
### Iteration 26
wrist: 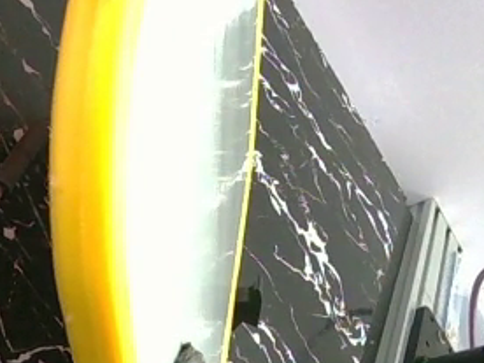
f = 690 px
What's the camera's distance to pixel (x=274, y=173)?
21.8 inches.

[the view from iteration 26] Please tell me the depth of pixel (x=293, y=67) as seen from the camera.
26.5 inches.

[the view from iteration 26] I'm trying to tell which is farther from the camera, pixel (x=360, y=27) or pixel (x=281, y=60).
Pixel (x=360, y=27).


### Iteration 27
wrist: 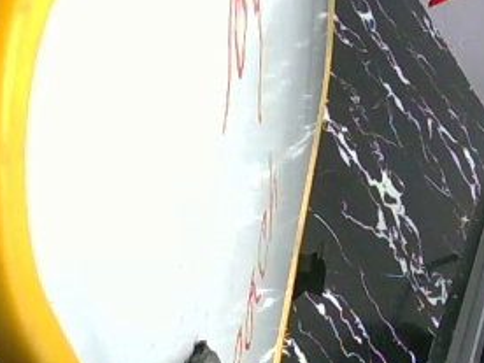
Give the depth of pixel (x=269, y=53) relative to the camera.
8.2 inches.

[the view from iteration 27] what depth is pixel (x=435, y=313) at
20.2 inches.


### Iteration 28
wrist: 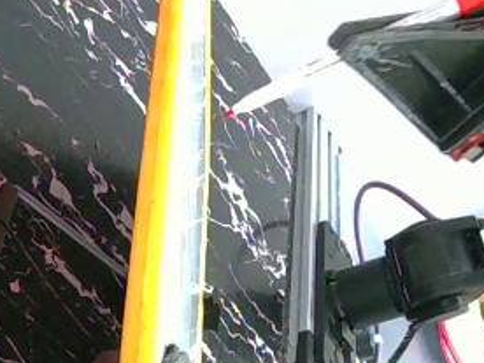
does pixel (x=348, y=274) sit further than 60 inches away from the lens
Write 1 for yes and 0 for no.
0

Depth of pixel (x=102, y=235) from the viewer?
16.4 inches.

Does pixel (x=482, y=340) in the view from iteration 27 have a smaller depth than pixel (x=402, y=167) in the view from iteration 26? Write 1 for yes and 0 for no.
1

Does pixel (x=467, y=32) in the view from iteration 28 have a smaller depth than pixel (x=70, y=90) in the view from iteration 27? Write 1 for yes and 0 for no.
0

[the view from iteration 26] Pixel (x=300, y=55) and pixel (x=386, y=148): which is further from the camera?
Pixel (x=386, y=148).

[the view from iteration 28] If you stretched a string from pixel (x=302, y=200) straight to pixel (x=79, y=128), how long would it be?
14.1 inches.

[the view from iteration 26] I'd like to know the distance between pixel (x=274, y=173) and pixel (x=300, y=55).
7.5 inches.

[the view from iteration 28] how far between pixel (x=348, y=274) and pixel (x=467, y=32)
14.2 inches.

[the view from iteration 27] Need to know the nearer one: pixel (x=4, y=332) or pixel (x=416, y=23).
Pixel (x=4, y=332).

